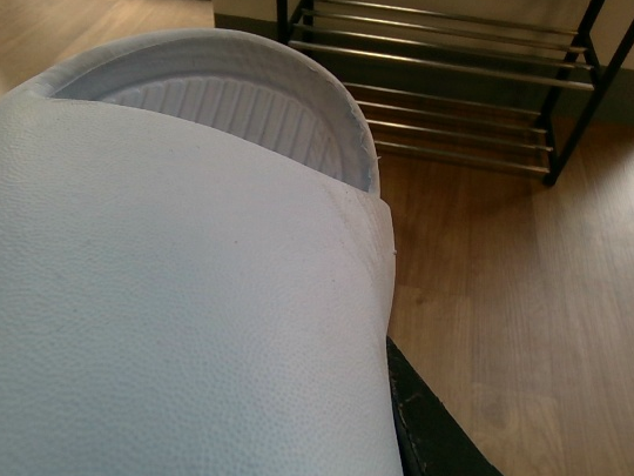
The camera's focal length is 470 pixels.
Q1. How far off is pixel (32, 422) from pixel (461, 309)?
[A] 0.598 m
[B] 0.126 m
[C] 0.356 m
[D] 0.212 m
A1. [A] 0.598 m

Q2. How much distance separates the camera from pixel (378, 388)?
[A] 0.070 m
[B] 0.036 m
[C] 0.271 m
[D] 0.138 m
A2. [A] 0.070 m

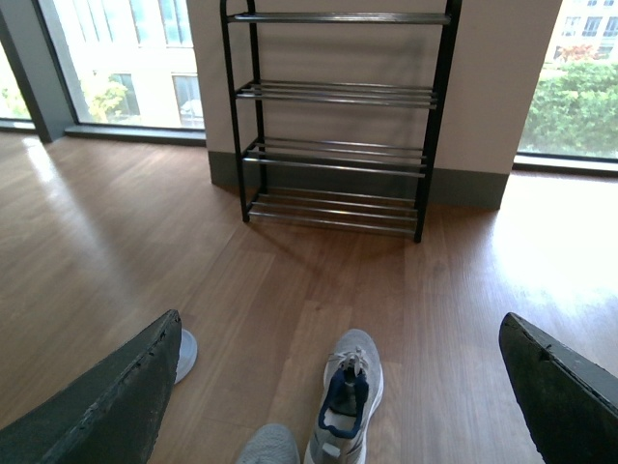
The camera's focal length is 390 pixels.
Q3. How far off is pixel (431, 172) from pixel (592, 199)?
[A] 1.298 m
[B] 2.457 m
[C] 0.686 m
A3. [C] 0.686 m

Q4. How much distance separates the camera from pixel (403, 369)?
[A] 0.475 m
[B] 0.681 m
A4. [B] 0.681 m

